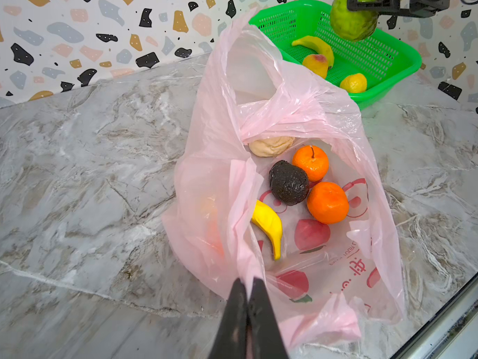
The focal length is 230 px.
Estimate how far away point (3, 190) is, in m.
0.399
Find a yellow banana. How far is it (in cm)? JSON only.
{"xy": [269, 227], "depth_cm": 34.9}
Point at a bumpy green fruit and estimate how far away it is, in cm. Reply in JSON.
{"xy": [352, 19], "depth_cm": 35.7}
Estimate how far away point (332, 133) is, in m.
0.232
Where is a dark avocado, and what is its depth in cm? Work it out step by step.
Location: (287, 181)
Edge pixels: (269, 171), (307, 195)
Size in pixels = sqrt((307 - 269)^2 + (195 - 171)^2) = 45 px
True size: about 6.9 cm
Depth = focal length * true size / size in pixels = 230 * 6.9 / 45 = 35.3 cm
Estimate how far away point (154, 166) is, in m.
0.436
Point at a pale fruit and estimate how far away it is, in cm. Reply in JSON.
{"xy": [270, 146], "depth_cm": 39.5}
